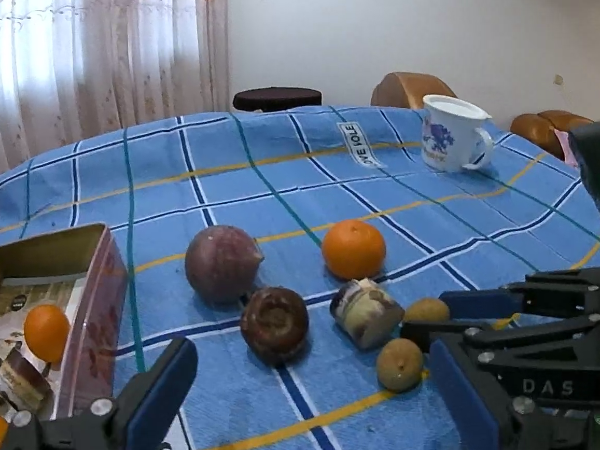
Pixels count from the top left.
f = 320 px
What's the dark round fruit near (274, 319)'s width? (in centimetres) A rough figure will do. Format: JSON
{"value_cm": 4}
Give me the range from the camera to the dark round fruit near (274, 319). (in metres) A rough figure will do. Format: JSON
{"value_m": 0.17}
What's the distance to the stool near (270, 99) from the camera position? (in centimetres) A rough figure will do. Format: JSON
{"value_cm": 185}
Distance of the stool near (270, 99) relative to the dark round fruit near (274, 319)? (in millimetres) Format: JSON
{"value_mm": 1988}
